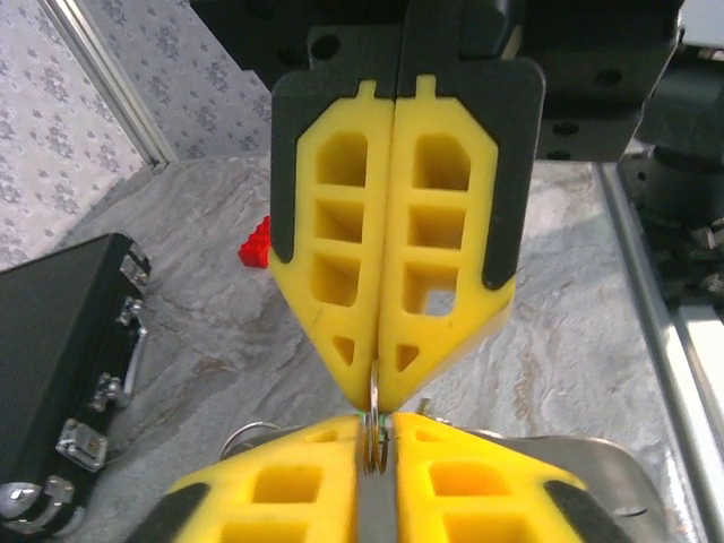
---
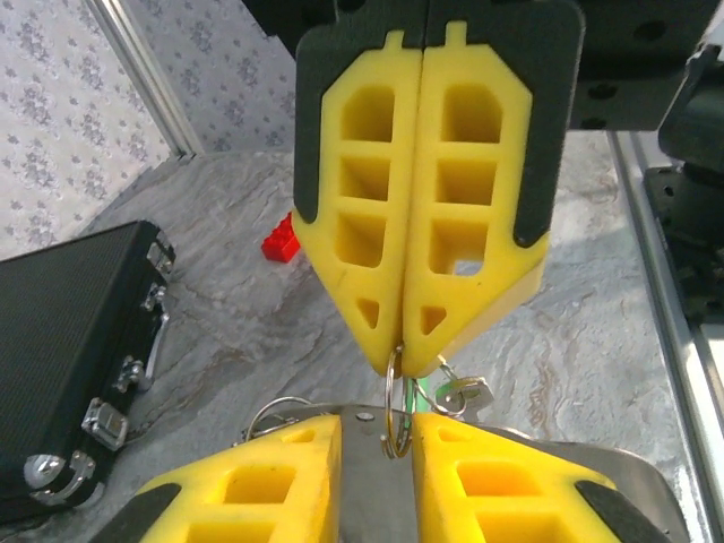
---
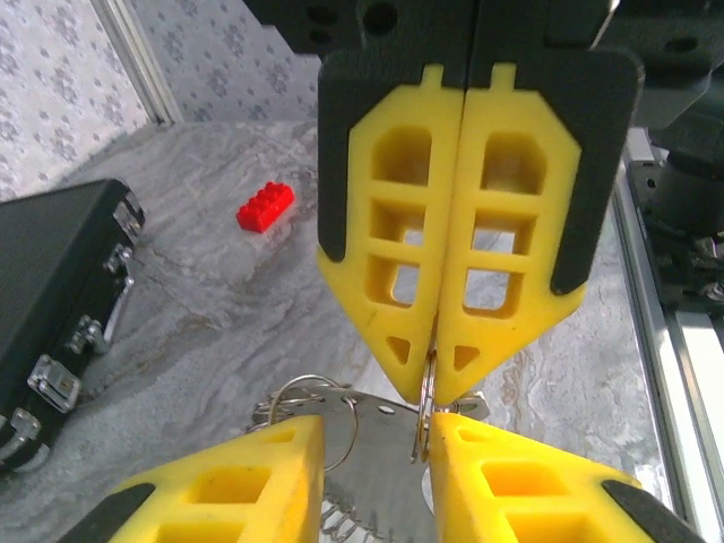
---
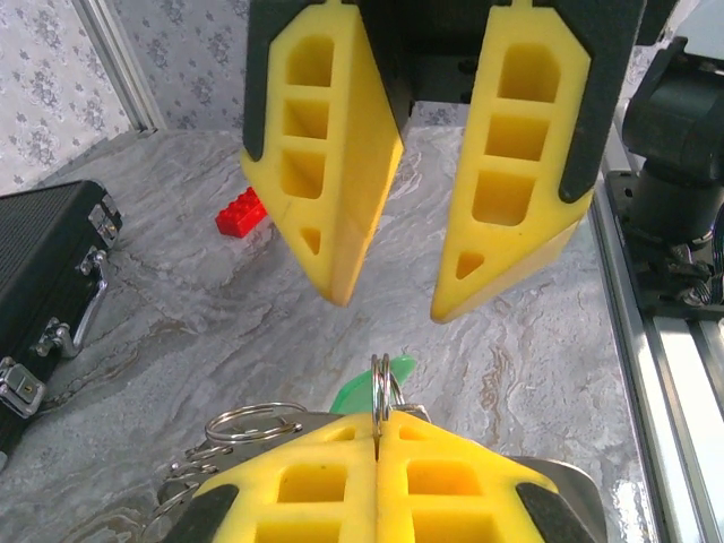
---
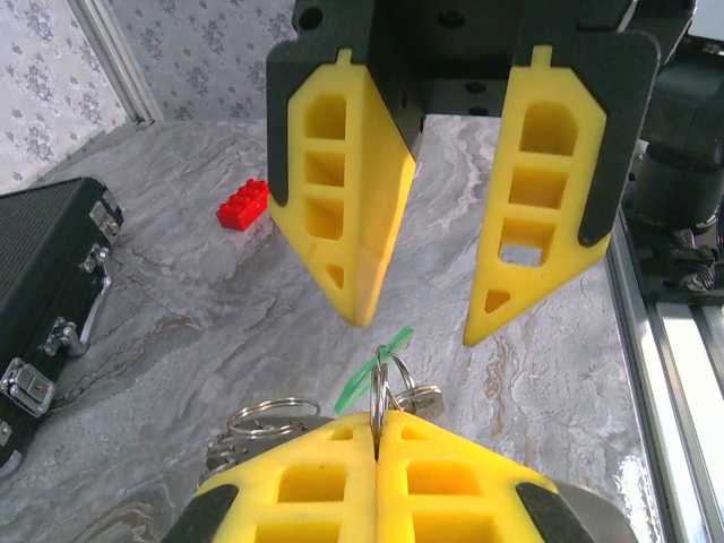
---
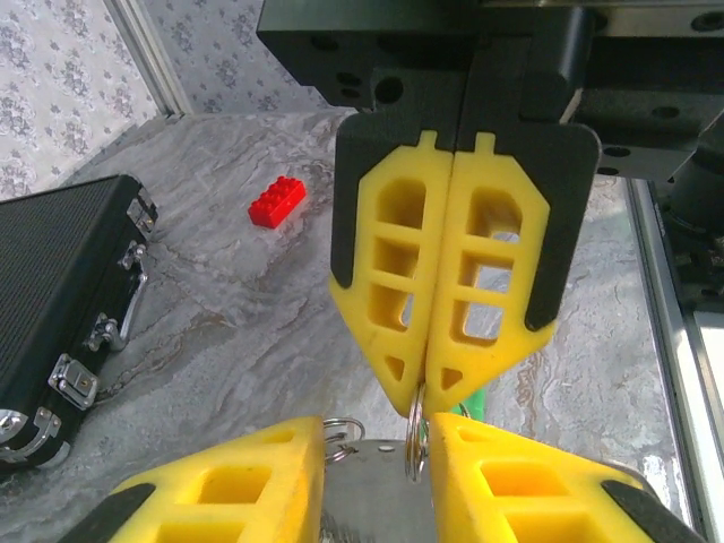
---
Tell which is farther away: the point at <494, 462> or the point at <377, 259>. the point at <377, 259>
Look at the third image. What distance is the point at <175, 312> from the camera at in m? about 0.405 meters
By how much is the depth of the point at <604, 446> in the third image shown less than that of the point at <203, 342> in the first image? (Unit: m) 0.163 meters
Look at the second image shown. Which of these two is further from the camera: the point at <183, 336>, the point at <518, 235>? the point at <183, 336>
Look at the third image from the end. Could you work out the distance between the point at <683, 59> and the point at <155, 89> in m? about 0.791 meters
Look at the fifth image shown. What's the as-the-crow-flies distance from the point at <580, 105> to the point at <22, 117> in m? about 0.770 meters
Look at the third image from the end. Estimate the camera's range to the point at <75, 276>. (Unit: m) about 0.390 meters
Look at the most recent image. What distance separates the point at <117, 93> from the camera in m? about 0.722 meters
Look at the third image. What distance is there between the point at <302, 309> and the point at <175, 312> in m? about 0.121 meters
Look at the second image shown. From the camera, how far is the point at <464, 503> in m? about 0.059 meters
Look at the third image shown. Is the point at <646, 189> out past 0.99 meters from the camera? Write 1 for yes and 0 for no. 0
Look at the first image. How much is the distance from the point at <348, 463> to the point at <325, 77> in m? about 0.071 meters
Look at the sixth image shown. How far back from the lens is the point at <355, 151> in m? about 0.096 meters
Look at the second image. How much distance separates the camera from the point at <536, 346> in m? about 0.344 meters
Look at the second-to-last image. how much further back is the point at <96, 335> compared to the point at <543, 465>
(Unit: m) about 0.132 meters
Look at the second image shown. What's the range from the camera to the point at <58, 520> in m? about 0.329 meters
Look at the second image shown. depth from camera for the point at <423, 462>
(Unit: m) about 0.071 meters
